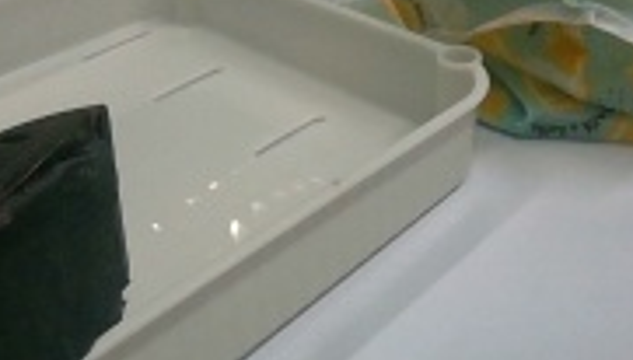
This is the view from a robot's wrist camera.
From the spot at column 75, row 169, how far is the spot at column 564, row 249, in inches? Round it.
Approximately 8in

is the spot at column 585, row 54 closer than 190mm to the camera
No

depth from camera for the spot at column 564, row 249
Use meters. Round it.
Approximately 0.24m

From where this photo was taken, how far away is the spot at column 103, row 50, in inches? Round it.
Approximately 14in

